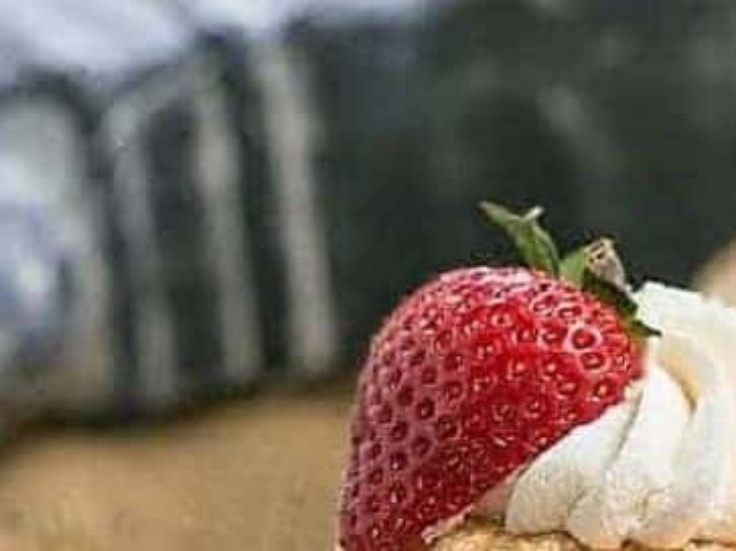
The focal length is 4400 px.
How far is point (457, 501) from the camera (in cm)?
48.8
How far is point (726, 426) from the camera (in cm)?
49.1
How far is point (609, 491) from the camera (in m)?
0.484
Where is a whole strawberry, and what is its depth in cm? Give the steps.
Position in the image: (483, 387)
Edges: (341, 541), (609, 246)
Apparent size = √((609 − 341)² + (541 − 246)²) = 399 px
Actual size ≈ 4.4 cm
Distance from the camera = focal length × actual size ÷ apparent size = 4400 × 4.4 ÷ 399 = 48.5 cm
